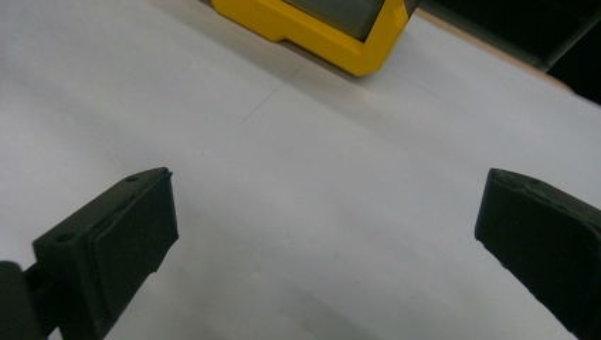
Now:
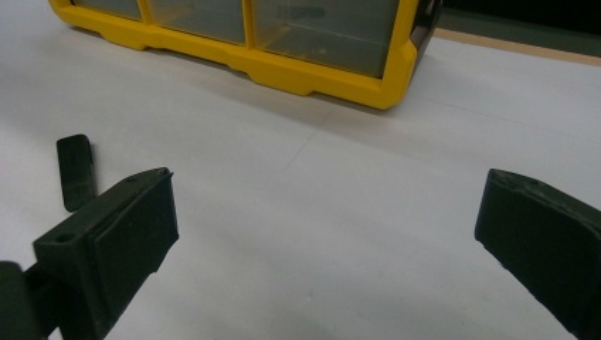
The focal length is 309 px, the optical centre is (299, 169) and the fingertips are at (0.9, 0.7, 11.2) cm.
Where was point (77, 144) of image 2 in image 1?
out of view
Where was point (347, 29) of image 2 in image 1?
out of view
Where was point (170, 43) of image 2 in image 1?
out of view
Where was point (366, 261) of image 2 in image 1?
[322, 238]
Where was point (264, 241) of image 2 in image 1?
[210, 202]
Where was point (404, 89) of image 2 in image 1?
[384, 59]
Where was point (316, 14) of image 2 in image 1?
out of view
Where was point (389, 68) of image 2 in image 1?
[375, 31]
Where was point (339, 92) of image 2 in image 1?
[314, 46]
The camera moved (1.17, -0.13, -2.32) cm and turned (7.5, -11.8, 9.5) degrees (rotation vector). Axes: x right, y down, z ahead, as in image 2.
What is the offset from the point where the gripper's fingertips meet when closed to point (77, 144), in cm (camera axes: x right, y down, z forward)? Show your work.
In image 1: out of view, so can't triangulate
Estimated depth ≈ 19.7 cm
Right of the camera = (x - centre x) · depth / focal length = (77 - 299) · 19.7 / 309 = -14.2 cm
Down from the camera = (y - centre y) · depth / focal length = (144 - 169) · 19.7 / 309 = -1.6 cm
Offset = (right, down, depth) - fingertips = (-14.2, -1.6, 19.7) - (0.9, 0.7, 11.2) = (-15.1, -2.3, 8.5) cm
Between the fingers? no
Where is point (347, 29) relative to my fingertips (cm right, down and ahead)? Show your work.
In image 1: out of view, so can't triangulate
Estimated depth ≈ 21.9 cm
Right of the camera = (x - centre x) · depth / focal length = (347 - 299) · 21.9 / 309 = 3.4 cm
Down from the camera = (y - centre y) · depth / focal length = (29 - 169) · 21.9 / 309 = -9.9 cm
Offset = (right, down, depth) - fingertips = (3.4, -9.9, 21.9) - (0.9, 0.7, 11.2) = (2.5, -10.6, 10.7) cm
Between the fingers? no
